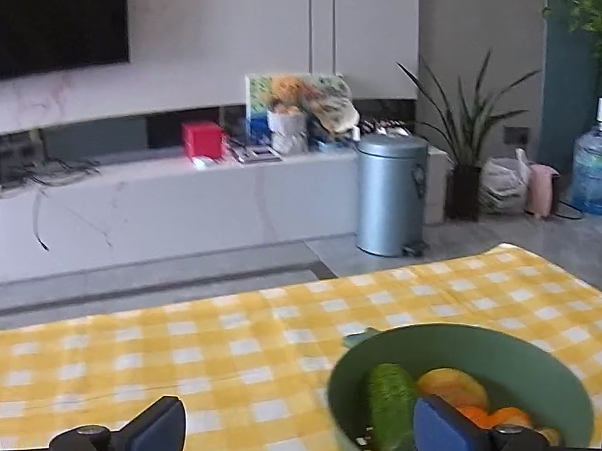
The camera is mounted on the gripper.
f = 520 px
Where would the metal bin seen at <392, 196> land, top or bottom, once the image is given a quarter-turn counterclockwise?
top
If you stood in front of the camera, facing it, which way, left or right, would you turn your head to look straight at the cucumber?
left
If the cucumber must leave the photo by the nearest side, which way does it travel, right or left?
right
